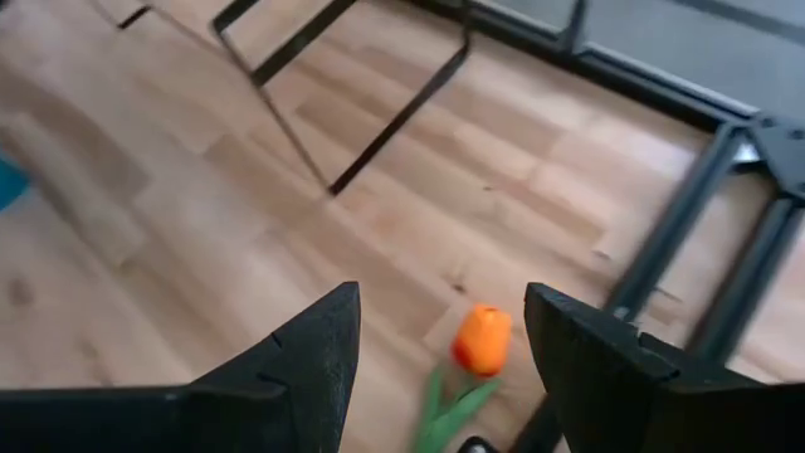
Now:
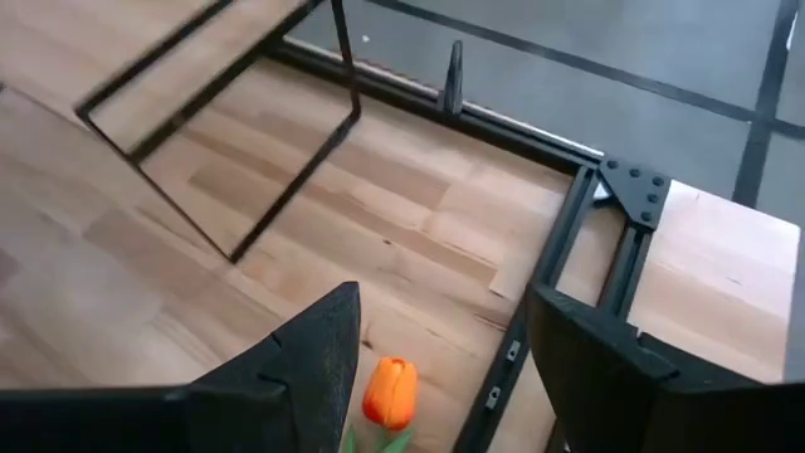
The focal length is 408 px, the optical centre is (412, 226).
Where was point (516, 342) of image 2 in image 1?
[623, 307]
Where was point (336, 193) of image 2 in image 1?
[438, 133]
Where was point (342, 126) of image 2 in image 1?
[449, 64]
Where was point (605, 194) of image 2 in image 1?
[751, 157]
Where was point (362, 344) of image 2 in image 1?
[454, 289]
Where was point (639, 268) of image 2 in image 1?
[784, 246]
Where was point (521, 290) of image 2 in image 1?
[629, 254]
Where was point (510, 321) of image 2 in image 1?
[613, 285]
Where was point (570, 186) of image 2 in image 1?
[706, 145]
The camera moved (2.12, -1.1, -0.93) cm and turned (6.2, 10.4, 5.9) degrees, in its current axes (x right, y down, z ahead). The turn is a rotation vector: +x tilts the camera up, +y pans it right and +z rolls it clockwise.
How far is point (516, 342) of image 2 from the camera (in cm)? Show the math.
Same point in image 1: (623, 307)
Lens distortion: small
With the camera's turn undone = (623, 307) rotated by (-6.2, -10.4, -5.9) degrees = (549, 329)
Shift in x = 549 - 516 = 33 px
Pixels from centre = 549 - 412 = 137 px
Depth = (focal length * move right - pixels from centre * move ahead) / shift = (408 * 2.12 - 137 * (-0.93)) / 33 = (864.96 - (-127.41)) / 33 = 992.37 / 33 = 30.1 cm
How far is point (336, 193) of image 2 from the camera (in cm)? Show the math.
Same point in image 1: (438, 133)
Lens distortion: small
With the camera's turn undone = (438, 133) rotated by (-6.2, -10.4, -5.9) degrees = (357, 180)
Shift in x = 357 - 336 = 21 px
Pixels from centre = 357 - 412 = -55 px
Depth = (focal length * move right - pixels from centre * move ahead) / shift = (408 * 2.12 - (-55) * (-0.93)) / 21 = (864.96 - 51.15) / 21 = 813.81 / 21 = 38.8 cm
